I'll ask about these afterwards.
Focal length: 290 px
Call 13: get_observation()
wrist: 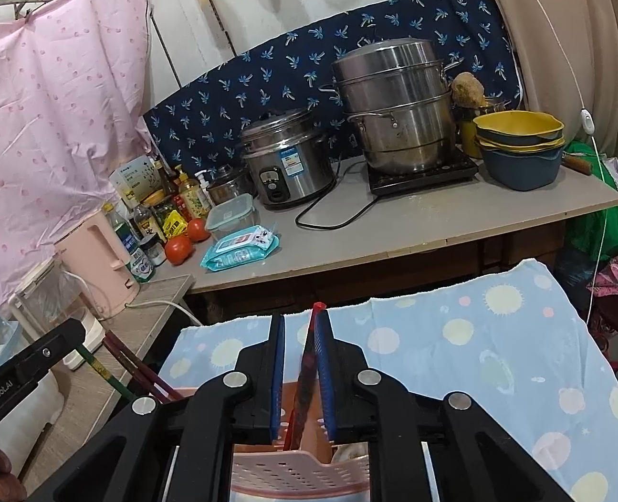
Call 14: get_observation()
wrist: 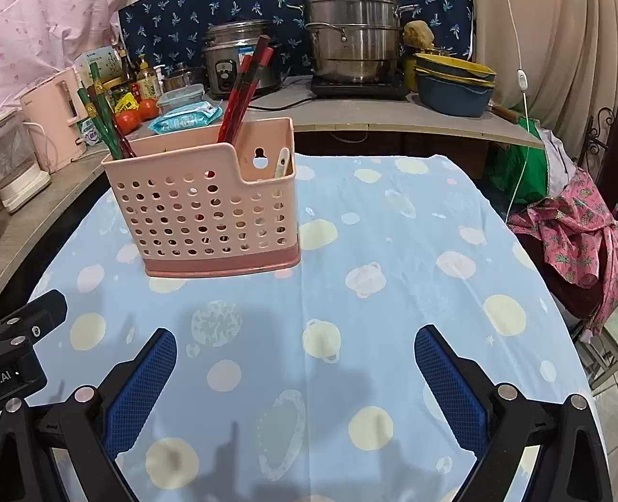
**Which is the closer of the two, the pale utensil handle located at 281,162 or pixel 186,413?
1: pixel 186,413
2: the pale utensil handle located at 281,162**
1

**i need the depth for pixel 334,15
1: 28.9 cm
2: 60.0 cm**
2

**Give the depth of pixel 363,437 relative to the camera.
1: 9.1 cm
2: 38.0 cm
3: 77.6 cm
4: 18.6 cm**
4

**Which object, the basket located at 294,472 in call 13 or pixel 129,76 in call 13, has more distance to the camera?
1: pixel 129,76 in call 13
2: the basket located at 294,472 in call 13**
1

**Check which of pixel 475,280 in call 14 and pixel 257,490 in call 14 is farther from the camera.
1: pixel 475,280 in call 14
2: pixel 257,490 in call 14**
1

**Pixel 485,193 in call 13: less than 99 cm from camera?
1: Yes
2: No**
1

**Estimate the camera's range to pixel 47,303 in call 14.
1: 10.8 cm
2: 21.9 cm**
1

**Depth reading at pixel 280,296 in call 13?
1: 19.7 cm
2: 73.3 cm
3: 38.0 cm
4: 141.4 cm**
2

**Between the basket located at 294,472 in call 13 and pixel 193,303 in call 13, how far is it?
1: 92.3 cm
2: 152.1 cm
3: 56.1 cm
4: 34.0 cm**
3

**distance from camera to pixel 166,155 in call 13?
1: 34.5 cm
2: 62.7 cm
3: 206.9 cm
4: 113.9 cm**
4

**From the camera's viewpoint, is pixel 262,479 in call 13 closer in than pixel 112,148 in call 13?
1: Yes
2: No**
1

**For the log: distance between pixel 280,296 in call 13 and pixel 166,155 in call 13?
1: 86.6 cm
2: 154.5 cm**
1

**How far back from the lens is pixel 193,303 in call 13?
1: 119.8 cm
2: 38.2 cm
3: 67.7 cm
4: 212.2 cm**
3

